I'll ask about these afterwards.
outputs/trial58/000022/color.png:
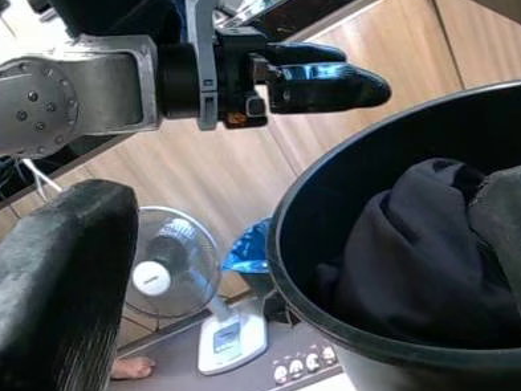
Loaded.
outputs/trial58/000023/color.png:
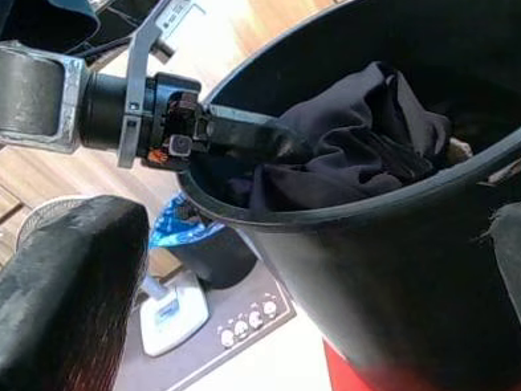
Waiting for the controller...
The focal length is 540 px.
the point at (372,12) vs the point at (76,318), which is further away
point at (372,12)

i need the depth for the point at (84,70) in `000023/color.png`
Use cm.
34

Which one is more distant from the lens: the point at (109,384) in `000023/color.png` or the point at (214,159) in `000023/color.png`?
point at (214,159) in `000023/color.png`

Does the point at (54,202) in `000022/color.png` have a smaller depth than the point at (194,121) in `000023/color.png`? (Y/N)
Y

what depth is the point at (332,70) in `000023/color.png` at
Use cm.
53

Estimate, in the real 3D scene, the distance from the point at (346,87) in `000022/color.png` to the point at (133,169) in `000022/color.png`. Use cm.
115

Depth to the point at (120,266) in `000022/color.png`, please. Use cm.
8

